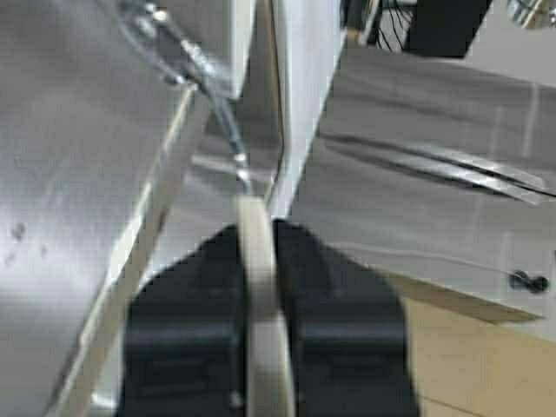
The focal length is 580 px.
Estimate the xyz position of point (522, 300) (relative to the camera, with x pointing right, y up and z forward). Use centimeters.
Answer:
(55.1, -16.9, 130.8)

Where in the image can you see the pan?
(256, 287)

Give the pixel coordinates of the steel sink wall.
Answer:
[78,130]

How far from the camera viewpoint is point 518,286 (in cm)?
131.1

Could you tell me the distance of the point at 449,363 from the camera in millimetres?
1558

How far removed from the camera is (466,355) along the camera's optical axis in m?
1.56

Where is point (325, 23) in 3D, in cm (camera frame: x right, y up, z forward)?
(4.7, 20.7, 58.9)

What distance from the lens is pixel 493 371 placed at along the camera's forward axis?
5.100 ft

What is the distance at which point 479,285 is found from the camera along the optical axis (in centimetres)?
132.5

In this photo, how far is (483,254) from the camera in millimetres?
1322

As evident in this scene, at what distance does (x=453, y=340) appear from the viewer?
5.144ft

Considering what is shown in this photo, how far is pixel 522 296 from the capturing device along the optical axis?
1.31m

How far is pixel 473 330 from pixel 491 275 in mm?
306
